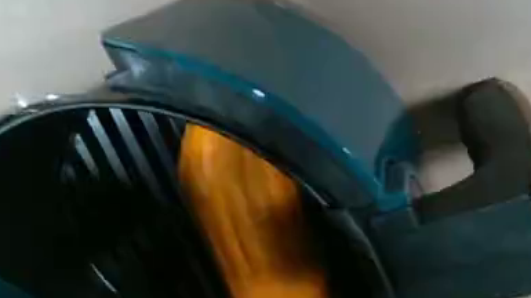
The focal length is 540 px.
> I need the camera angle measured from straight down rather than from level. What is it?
28 deg
